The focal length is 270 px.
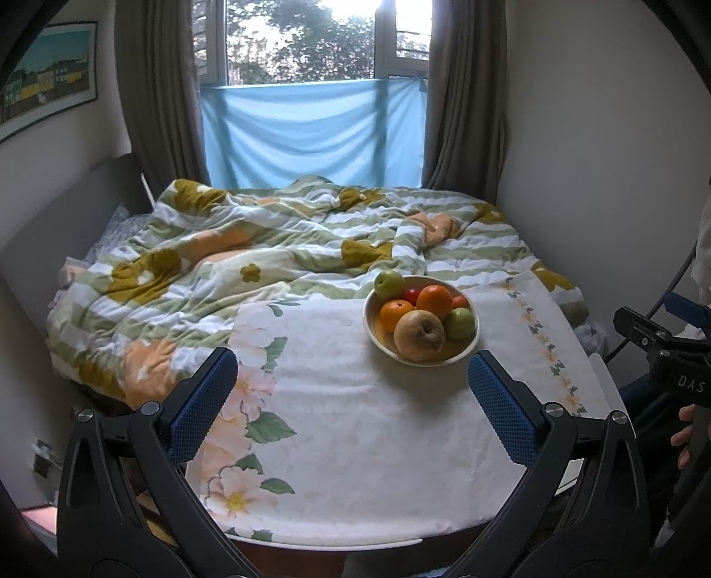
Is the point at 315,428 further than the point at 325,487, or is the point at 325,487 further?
the point at 315,428

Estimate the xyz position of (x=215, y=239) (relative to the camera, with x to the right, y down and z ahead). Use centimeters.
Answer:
(-49.6, -11.6, 88.9)

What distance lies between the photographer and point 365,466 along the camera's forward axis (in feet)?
0.91

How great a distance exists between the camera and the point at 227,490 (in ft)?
0.77

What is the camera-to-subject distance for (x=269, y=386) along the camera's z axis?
36.5 cm

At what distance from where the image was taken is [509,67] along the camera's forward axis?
0.97m

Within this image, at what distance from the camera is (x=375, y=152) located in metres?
1.52

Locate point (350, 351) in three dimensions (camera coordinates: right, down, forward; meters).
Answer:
(-0.005, 0.125, 0.421)

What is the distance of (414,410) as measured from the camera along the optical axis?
339 mm

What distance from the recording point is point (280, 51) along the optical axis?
1.10 metres

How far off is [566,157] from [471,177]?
2.267 ft

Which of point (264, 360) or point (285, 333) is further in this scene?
point (285, 333)

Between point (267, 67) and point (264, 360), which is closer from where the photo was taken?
point (264, 360)

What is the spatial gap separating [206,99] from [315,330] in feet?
4.99

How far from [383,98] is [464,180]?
0.68m

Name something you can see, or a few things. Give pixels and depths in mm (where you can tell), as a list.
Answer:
- red fruit (412,295): 449 mm
- cream bowl (472,343): 387 mm
- desk (338,543)
- blue sheet (311,133): 1416 mm
- striped green blanket (276,262): 846 mm
- big brown-yellow apple (419,335): 347 mm

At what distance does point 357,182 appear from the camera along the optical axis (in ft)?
5.29

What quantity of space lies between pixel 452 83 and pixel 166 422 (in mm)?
1571
